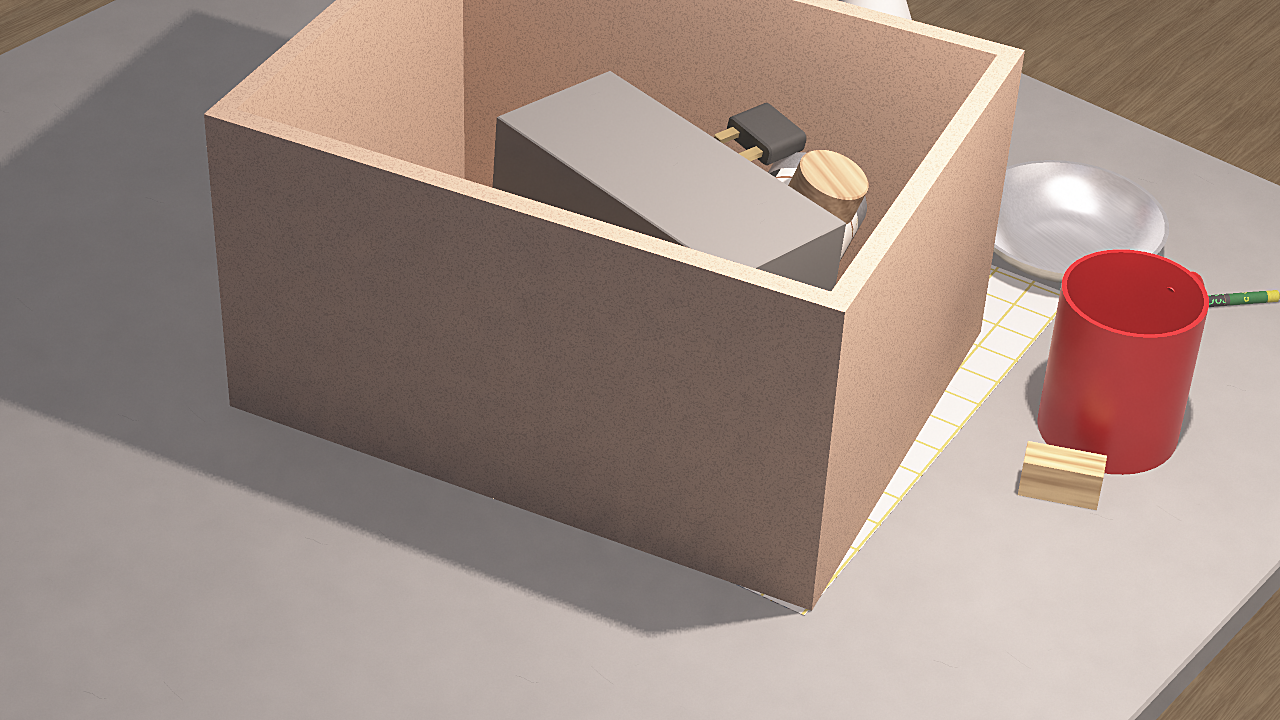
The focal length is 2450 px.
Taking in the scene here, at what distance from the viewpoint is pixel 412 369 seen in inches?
57.62

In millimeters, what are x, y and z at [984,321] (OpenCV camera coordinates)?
(233, -26, 1654)

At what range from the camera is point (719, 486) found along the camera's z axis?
4.614 ft

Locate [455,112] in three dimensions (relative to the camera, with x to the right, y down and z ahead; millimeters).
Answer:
(-128, -172, 1705)

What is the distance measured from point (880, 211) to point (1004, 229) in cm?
15.5

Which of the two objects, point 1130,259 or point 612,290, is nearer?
point 612,290

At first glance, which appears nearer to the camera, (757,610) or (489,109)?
(757,610)

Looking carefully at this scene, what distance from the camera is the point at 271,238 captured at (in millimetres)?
1453

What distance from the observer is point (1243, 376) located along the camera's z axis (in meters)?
1.619

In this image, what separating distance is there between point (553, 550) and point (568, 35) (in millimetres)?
375

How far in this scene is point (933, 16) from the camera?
3.401 metres

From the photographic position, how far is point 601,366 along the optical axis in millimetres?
1394

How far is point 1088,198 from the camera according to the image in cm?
175.0

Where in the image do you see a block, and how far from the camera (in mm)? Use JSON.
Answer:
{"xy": [1062, 475], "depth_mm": 1499}

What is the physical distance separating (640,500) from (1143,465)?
0.330 meters

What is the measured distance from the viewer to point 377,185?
139.1 centimetres

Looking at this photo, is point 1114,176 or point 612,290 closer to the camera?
point 612,290

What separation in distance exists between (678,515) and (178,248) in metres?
0.456

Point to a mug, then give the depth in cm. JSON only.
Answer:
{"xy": [1118, 370], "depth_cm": 148.7}
